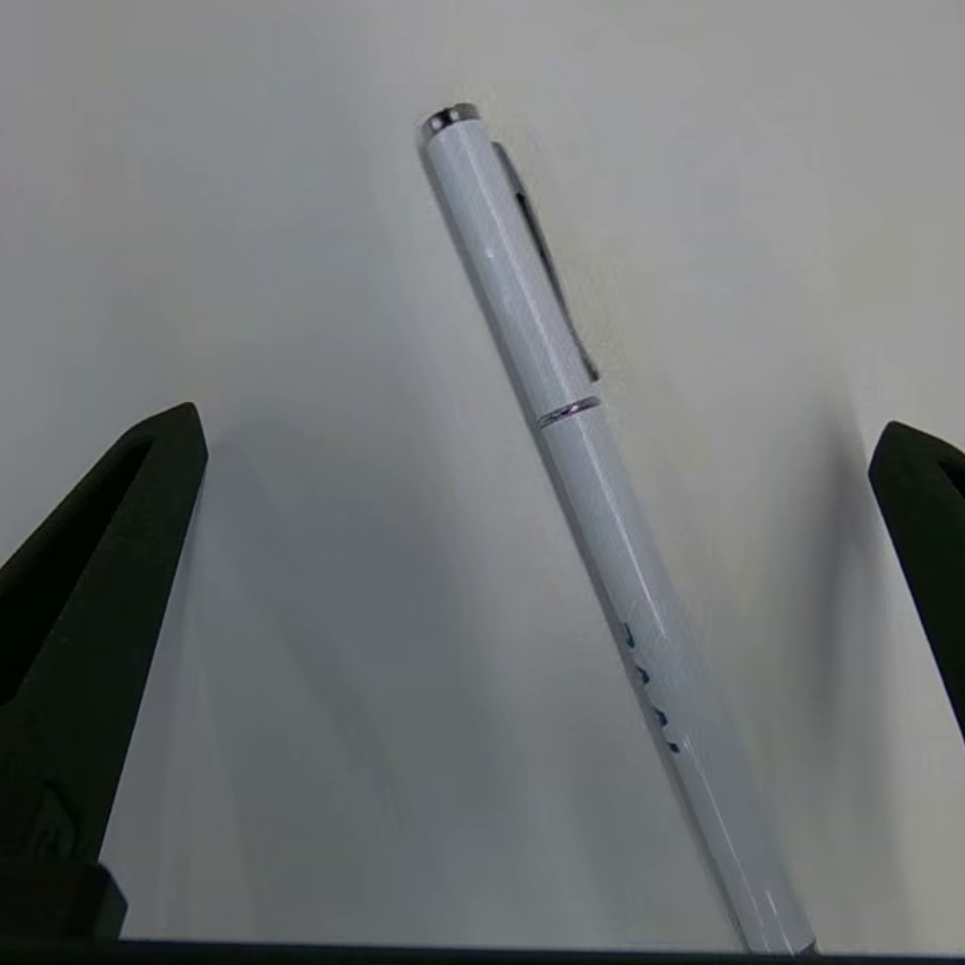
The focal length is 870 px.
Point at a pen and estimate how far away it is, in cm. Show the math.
Position in the image: (594, 522)
Edge pixels: (578, 549), (647, 522)
Size in the image = √((647 − 578)² + (549 − 522)²) = 74 px
Real size ≈ 1.2 cm
Depth = focal length × real size ÷ size in the image = 870 × 1.2 ÷ 74 = 14.1 cm
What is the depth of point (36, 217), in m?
0.136
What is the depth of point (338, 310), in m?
0.142
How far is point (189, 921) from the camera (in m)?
0.133
